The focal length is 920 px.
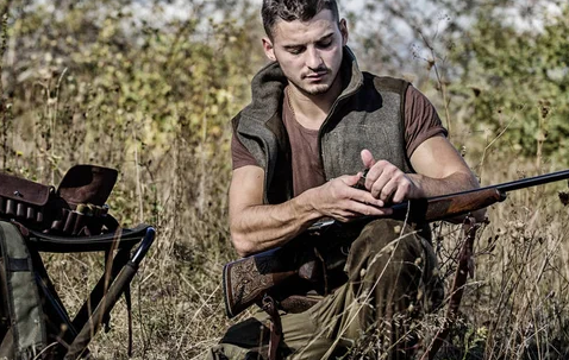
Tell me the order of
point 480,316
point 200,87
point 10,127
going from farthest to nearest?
point 200,87, point 10,127, point 480,316

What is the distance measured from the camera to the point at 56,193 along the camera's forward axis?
126 inches

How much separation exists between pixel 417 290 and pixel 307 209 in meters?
0.49

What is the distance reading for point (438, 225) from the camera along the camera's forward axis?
439cm

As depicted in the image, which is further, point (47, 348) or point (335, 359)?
point (335, 359)

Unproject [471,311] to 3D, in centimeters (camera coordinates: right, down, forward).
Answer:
(88, 62, 431)

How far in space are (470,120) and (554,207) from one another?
1517 millimetres

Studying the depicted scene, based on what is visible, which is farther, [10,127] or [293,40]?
[10,127]

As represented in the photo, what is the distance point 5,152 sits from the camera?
5.06 m

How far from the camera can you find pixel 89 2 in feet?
38.1

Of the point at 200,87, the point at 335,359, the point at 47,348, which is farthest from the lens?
the point at 200,87

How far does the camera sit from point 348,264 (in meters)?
3.35

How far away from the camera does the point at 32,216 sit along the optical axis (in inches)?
122

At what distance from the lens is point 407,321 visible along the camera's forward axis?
3.20 meters

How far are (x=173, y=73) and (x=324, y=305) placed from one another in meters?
4.56

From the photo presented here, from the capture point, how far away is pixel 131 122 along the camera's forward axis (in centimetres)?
602

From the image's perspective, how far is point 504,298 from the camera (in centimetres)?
371

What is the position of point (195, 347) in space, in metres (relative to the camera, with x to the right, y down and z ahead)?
(-0.38, 0.73, 4.00)

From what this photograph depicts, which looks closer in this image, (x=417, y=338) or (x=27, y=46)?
(x=417, y=338)

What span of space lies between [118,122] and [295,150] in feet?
8.28

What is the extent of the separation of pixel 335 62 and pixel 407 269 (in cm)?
96

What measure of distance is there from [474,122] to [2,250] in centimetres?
614

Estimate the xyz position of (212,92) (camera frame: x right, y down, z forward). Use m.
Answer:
(-0.55, -0.68, 7.11)
